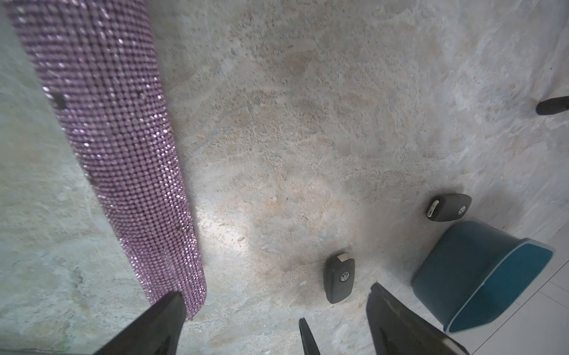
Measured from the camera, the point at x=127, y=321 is 0.156 meters away.
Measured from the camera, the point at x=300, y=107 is 0.140 meters away.
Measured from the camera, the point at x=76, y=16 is 0.063 meters away.
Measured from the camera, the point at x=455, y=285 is 0.264 meters away.
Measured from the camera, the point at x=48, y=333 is 0.137 meters away.
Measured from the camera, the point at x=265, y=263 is 0.187 meters away.
